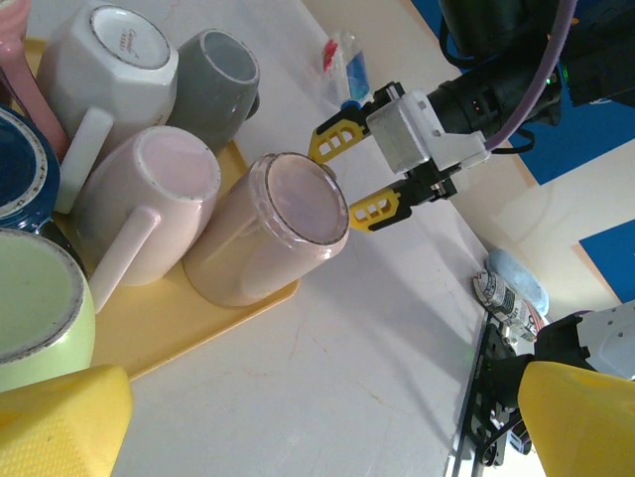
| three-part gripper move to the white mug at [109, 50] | 12.1 cm left, 7.3 cm up, 17.4 cm forward |
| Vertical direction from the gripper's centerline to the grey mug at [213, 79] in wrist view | up |
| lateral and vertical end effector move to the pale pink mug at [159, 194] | 8.9 cm left, 0.2 cm up |
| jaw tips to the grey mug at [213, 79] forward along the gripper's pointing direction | 23.9 cm |
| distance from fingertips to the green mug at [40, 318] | 11.9 cm |
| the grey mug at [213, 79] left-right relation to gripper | left |
